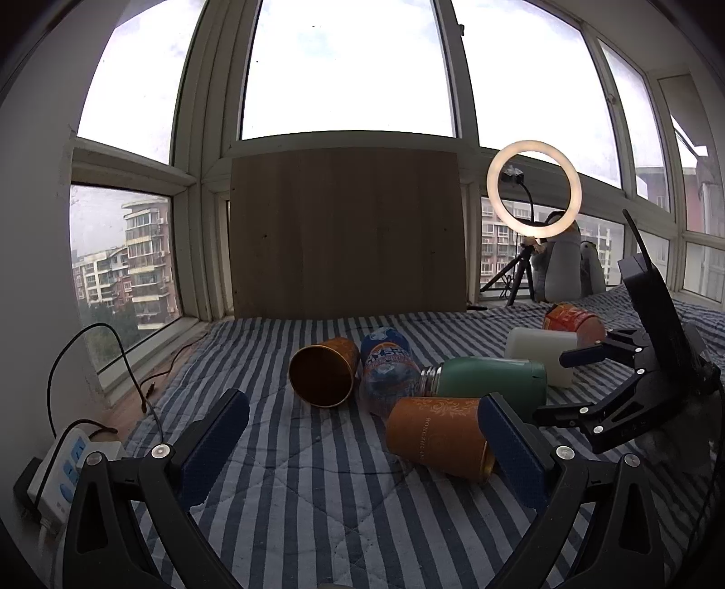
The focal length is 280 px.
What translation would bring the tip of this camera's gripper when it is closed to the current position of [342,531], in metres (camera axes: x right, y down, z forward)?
(-0.015, 0.116, 0.014)

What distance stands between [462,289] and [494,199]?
10.01 inches

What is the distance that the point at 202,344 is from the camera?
0.458 m

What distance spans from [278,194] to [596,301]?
0.919m

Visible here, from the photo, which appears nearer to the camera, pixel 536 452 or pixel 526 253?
pixel 536 452

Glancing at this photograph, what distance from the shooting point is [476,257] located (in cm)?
70.5

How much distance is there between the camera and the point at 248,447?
0.222 metres

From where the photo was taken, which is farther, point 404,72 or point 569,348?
point 404,72

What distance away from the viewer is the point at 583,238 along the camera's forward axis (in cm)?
78.5

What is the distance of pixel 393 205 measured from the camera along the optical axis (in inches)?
23.28

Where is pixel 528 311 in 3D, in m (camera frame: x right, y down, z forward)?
(0.403, 0.005, 0.599)

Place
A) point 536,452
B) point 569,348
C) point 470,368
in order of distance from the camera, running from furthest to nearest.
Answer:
point 569,348, point 470,368, point 536,452

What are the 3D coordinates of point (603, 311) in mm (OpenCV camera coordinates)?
(662, 6, 560)

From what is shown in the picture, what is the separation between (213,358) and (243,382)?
0.107 meters

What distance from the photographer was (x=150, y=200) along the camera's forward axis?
44.4cm

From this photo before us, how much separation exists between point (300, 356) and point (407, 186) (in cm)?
47.4

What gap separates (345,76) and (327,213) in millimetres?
419

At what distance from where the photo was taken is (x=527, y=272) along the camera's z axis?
0.685 metres

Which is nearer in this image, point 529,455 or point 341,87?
point 529,455

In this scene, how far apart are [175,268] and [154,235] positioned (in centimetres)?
11.3

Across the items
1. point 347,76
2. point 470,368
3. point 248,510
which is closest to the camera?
point 248,510

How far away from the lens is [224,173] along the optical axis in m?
0.560

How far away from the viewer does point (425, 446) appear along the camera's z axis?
0.183m

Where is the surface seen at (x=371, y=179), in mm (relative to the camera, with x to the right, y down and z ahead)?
(16, -291, 577)

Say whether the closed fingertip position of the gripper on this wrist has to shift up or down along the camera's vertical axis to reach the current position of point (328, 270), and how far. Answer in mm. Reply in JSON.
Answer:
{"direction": "up", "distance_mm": 119}

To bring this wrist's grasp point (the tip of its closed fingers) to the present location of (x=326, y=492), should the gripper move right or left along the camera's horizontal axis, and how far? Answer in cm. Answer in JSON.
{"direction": "left", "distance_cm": 2.9}

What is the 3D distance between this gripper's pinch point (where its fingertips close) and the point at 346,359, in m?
0.157
